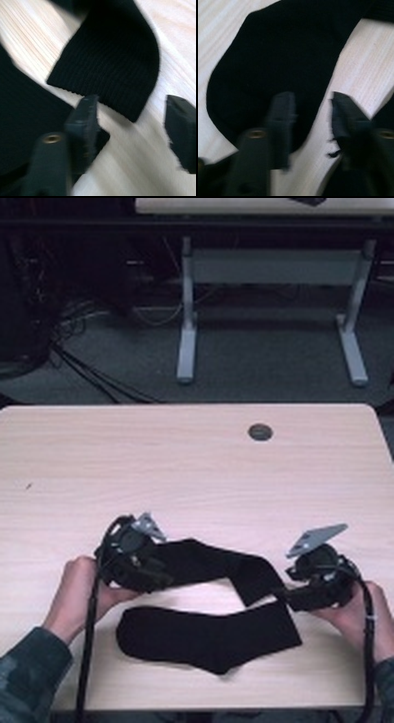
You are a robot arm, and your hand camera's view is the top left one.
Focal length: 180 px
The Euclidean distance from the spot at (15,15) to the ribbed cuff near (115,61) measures 10 centimetres.
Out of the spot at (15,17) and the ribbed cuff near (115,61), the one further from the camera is the spot at (15,17).
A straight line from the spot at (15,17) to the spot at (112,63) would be 10 centimetres long.
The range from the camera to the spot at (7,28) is 15 centimetres.
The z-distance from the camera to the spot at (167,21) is 14 centimetres.
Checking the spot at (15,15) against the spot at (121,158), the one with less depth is the spot at (121,158).
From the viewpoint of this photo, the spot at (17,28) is 15 centimetres away.
